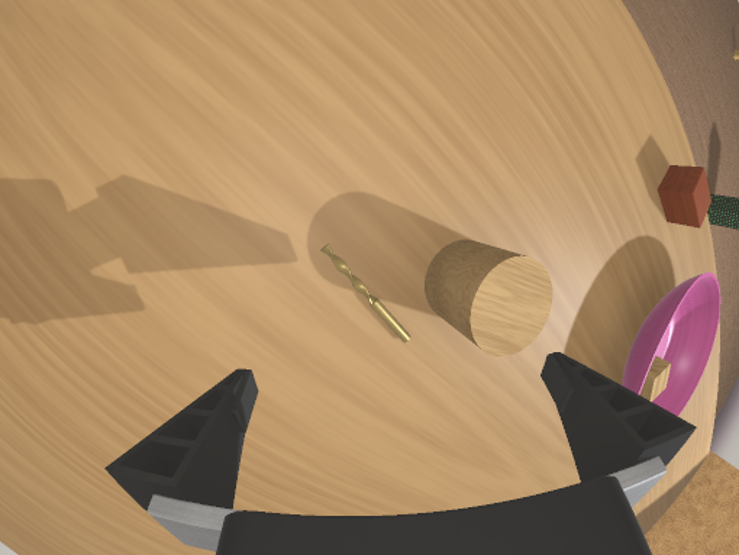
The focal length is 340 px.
How far off is the bowl at 678,342 from whoever took this picture?
Options: 12.7 cm | 102.8 cm | 25.6 cm | 51.3 cm
25.6 cm
How far is it from the bowl at 678,342 over to the block at 655,378?
Options: 5.0 cm | 9.7 cm
9.7 cm
How much greater is the camera distance to the spot at pixel 664,177 than to the cylinder at 490,294?
Options: 3.1 cm | 12.4 cm | 7.8 cm | 4.9 cm
7.8 cm
Determine whether the spot at pixel 131,163 or the block at 655,378 is closer to the camera.
Options: the block at 655,378 | the spot at pixel 131,163
the spot at pixel 131,163
distance camera the spot at pixel 503,400
Options: 9.4 cm | 30.8 cm | 13.9 cm | 20.7 cm
20.7 cm
Give me the depth of the spot at pixel 694,90.
Options: 218.0 cm | 100.2 cm
100.2 cm
distance camera the spot at pixel 464,349
Options: 188.4 cm | 87.3 cm | 40.5 cm | 18.8 cm
18.8 cm
Estimate how far the spot at pixel 503,400 lies from the spot at pixel 378,45 in the physical scene.
Options: 22.1 cm | 37.7 cm | 64.3 cm
22.1 cm
